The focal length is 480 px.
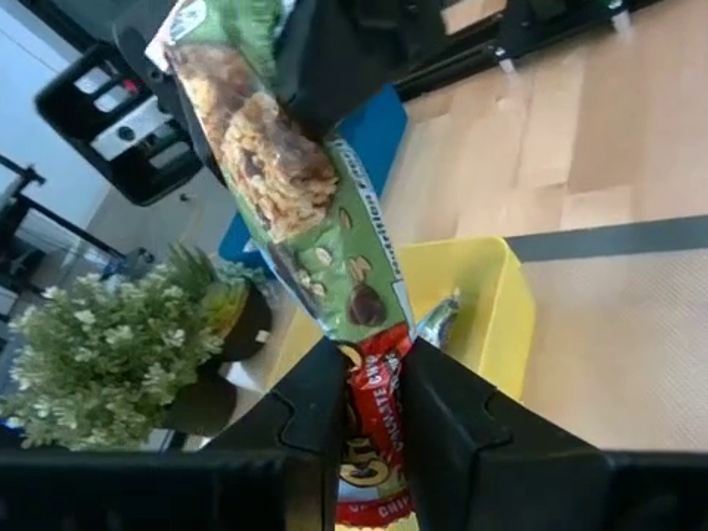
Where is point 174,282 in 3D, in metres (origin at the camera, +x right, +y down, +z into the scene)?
(-0.190, 0.018, 0.490)

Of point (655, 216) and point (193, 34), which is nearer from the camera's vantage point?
point (193, 34)

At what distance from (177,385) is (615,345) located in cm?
35.0

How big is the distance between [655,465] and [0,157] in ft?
12.730

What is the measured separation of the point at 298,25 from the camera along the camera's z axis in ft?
0.321

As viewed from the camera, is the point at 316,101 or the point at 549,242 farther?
the point at 549,242

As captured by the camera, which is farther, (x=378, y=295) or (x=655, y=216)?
(x=655, y=216)

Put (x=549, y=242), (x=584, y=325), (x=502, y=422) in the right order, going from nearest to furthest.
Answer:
(x=502, y=422) → (x=584, y=325) → (x=549, y=242)

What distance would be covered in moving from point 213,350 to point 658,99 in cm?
42.4

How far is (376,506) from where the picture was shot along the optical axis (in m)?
0.093

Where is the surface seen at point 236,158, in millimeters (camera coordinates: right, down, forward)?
(-22, -20, 89)

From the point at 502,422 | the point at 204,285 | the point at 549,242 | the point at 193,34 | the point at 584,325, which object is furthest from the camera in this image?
the point at 204,285

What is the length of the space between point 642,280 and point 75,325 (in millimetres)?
439

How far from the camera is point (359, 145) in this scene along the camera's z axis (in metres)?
0.536

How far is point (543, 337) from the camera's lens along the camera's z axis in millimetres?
344

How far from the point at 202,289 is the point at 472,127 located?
0.340 m

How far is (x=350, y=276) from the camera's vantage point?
0.293 ft

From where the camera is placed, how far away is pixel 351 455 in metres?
0.091

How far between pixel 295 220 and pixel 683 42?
0.453 meters

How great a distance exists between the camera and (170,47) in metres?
0.086

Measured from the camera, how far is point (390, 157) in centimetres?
57.8

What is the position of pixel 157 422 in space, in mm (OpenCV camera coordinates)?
(-185, 148, 431)

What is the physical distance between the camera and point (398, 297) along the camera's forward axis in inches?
3.64
